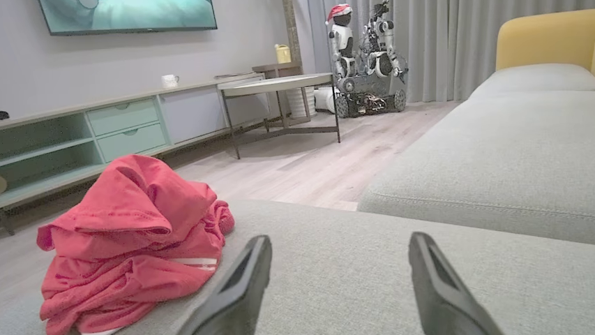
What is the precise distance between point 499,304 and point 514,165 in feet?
1.358

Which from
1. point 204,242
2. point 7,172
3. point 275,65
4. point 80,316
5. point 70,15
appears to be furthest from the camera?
point 275,65

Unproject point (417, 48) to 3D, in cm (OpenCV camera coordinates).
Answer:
(122.6, -120.5, 358.4)

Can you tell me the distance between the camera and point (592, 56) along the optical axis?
202.5 centimetres

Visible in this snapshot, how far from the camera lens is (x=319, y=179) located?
1.770m

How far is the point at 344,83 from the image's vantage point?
3.426 meters

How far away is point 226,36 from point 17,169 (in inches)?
72.38

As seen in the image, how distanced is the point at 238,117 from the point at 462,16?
2.302 meters

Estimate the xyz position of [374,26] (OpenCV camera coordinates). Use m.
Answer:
(0.731, -1.313, 3.388)

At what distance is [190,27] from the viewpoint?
276.8cm

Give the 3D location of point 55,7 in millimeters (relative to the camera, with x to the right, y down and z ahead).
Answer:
(-1264, -832, 2033)

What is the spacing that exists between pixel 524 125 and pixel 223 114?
7.453ft

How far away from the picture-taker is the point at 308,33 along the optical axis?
405.7 cm

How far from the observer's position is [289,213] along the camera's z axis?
1.678ft

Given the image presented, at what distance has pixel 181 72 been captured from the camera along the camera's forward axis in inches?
108.65

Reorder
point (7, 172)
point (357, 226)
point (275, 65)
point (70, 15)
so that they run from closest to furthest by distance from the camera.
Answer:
point (357, 226) → point (7, 172) → point (70, 15) → point (275, 65)

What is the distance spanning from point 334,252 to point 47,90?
7.339ft

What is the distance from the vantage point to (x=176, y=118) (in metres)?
2.439

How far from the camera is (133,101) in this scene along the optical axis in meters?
2.209

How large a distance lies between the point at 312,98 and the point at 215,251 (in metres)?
3.447

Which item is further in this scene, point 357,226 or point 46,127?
point 46,127

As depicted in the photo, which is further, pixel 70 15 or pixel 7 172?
pixel 70 15

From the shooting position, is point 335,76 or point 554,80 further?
point 335,76
